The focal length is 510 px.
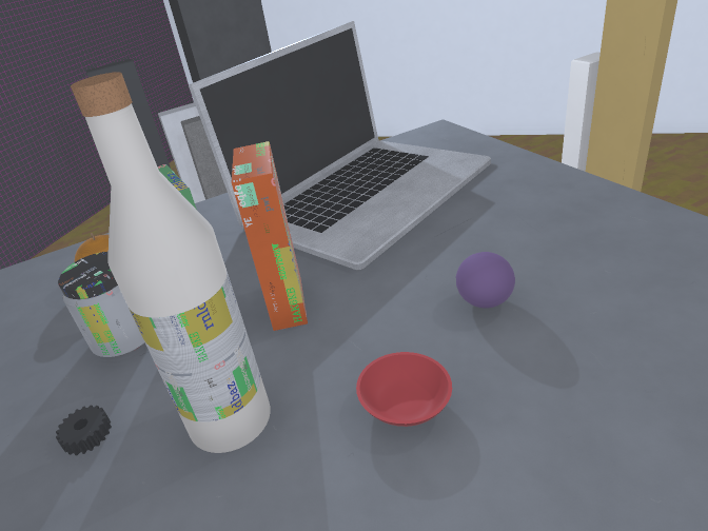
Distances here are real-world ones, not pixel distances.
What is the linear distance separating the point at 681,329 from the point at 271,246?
0.378 metres

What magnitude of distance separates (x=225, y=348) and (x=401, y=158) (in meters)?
0.559

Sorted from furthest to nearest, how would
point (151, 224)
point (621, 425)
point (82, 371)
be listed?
1. point (82, 371)
2. point (621, 425)
3. point (151, 224)

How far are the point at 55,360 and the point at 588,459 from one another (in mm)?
533

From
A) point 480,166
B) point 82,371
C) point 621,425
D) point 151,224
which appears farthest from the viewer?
point 480,166

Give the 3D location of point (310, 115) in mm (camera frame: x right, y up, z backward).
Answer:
(-69, 236, -804)

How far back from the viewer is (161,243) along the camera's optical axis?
32.3cm

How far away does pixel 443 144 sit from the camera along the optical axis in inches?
35.80

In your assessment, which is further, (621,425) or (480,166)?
(480,166)

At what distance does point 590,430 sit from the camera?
40.9cm

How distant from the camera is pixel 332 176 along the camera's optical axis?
2.734ft

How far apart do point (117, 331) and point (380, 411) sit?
0.952 feet

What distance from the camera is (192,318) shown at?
351 mm

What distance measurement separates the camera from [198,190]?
273.8 centimetres

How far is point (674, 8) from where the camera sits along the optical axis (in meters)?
1.329

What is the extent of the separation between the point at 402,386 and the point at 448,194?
355 millimetres

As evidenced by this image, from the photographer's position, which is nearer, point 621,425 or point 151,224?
point 151,224

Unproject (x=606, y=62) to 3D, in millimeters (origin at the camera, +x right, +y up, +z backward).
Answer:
(700, 566, -1502)

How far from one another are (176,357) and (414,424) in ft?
0.622

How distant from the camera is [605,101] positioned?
1.551 m

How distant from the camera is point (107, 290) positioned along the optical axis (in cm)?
50.5

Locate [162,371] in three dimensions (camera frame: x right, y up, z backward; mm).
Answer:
(-146, -81, -383)
